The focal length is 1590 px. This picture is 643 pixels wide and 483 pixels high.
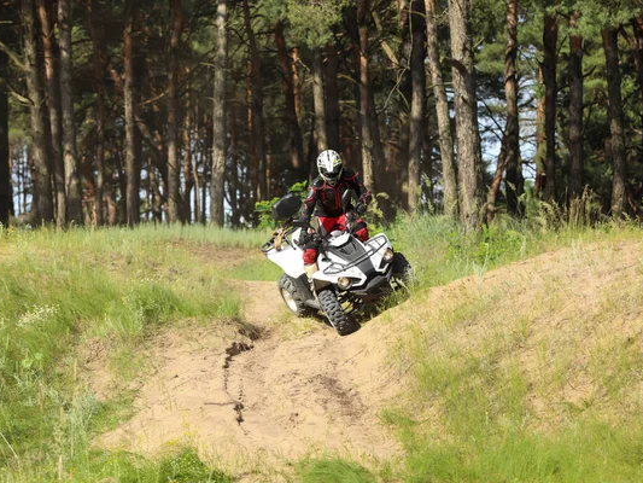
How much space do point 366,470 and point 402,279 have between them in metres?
8.70

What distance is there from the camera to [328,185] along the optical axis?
69.8 feet

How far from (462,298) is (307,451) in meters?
5.08

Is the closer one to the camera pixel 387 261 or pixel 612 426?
pixel 612 426

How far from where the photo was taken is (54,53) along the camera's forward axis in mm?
57675

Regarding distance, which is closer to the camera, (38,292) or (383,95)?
(38,292)

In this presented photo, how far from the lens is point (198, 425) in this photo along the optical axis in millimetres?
13039

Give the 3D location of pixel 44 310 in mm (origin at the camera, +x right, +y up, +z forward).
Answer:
(-3229, -807, 18490)

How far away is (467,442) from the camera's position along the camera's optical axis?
11939 mm

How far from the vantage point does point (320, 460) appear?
37.5 feet

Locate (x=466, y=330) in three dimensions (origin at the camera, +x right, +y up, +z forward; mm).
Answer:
(1403, -860, 15434)

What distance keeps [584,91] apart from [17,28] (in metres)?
20.6

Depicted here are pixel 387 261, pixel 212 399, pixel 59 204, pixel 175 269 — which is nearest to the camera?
pixel 212 399

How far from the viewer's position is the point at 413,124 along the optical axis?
1797 inches

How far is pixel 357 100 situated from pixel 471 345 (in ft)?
171

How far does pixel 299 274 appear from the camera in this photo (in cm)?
2095

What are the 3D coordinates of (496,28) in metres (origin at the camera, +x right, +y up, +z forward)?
(4.95, 6.03, 45.10)

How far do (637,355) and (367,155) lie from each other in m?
33.3

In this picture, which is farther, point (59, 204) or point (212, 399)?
point (59, 204)

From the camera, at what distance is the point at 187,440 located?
40.2ft

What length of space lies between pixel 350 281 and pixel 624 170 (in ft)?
73.9

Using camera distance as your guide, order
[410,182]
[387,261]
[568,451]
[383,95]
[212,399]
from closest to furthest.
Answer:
1. [568,451]
2. [212,399]
3. [387,261]
4. [410,182]
5. [383,95]

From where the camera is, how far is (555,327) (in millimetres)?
14338
